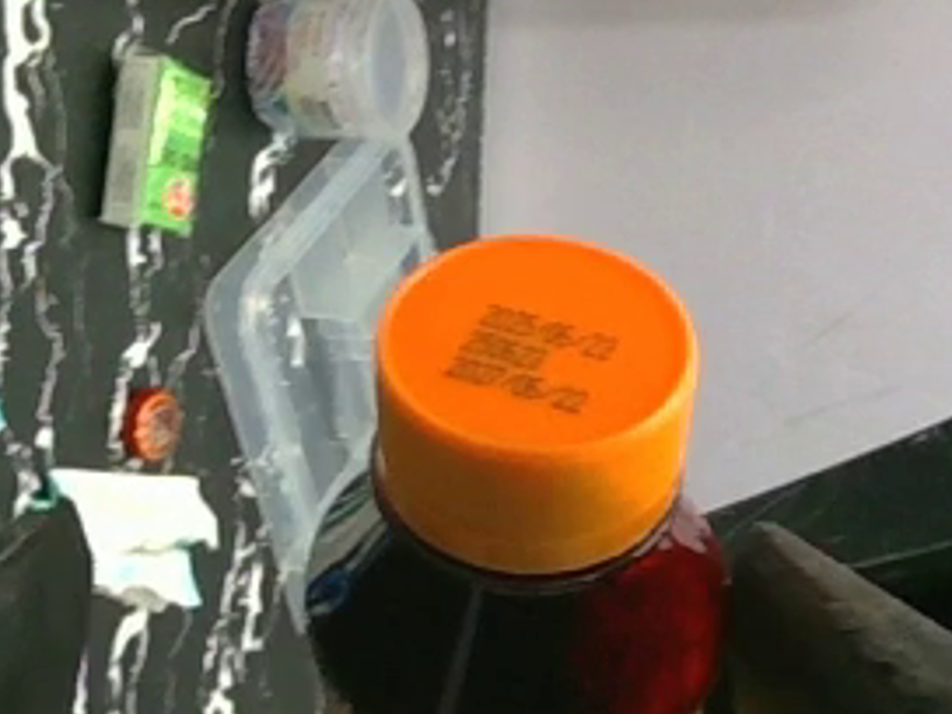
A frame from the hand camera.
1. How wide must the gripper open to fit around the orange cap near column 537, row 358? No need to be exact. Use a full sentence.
The width across the orange cap near column 537, row 358 works out to 26 mm.
